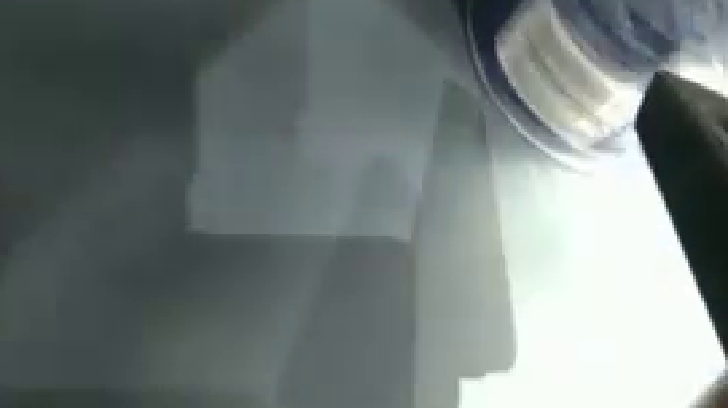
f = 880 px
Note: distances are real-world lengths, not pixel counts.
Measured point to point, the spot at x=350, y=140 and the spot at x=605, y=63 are 50mm apart.
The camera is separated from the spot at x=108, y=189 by 171mm.
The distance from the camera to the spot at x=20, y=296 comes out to 165mm.
